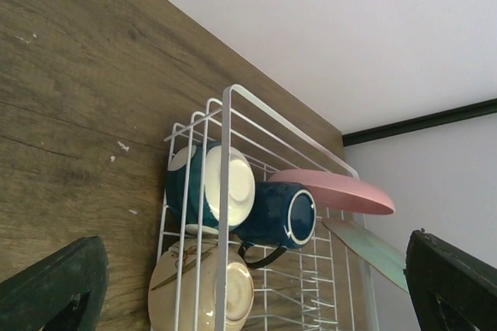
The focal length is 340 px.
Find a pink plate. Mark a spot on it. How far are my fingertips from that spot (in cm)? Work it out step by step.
Where the fingertips would meet: pixel (256, 255), depth ~ 9.5 cm
Pink plate: pixel (340, 192), depth ~ 44.4 cm
Forward = object depth - fingertip depth = 44.4 - 9.5 = 34.9 cm
Right of the fingertips ~ 11.4 cm
Down from the fingertips ~ 4.4 cm
Straight-line distance = sqrt(forward**2 + right**2 + down**2) = sqrt(34.9**2 + 11.4**2 + 4.4**2) = 37.0 cm
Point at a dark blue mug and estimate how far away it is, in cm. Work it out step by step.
Position in the image: (280, 220)
Edge pixels: (275, 182), (275, 259)
Apparent size = 259 - 182 = 77 px
Physical size ~ 9.6 cm
Distance = focal length * physical size / apparent size = 340 * 9.6 / 77 = 42.4 cm
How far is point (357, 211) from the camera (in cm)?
50.1
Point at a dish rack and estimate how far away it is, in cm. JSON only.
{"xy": [298, 300], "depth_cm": 58.3}
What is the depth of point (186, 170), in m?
0.364
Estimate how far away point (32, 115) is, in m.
0.292
